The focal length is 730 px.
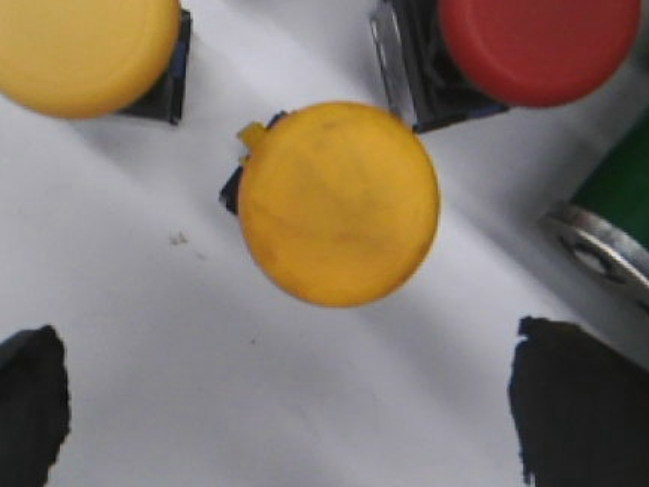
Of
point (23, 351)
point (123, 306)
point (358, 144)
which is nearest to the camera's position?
point (23, 351)

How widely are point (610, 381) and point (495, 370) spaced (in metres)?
0.130

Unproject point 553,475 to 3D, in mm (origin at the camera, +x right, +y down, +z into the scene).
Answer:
(32, 32, 107)

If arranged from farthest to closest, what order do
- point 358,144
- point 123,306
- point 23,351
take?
point 123,306, point 358,144, point 23,351

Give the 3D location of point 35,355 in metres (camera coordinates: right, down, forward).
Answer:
(-0.041, 0.016, 0.104)

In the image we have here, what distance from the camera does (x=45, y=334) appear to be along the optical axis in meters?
0.109

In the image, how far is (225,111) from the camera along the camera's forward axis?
0.205m

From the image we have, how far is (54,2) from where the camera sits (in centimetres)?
12.5

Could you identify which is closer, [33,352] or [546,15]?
[33,352]

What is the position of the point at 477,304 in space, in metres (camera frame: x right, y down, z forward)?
(0.045, 0.018, 0.220)

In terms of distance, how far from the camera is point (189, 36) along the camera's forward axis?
18.5cm

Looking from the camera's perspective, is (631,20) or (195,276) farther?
(195,276)

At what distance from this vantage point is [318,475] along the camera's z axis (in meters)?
0.216

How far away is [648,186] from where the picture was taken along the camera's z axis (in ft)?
0.494

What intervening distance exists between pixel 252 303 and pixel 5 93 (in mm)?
101

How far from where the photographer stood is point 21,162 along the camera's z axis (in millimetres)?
198

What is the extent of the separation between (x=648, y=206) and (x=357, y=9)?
0.327 feet

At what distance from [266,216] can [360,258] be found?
0.76 inches

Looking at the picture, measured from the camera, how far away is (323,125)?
134 millimetres

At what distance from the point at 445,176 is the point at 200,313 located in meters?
0.081

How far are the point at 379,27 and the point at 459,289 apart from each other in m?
0.079

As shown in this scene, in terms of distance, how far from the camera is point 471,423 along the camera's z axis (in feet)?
0.729
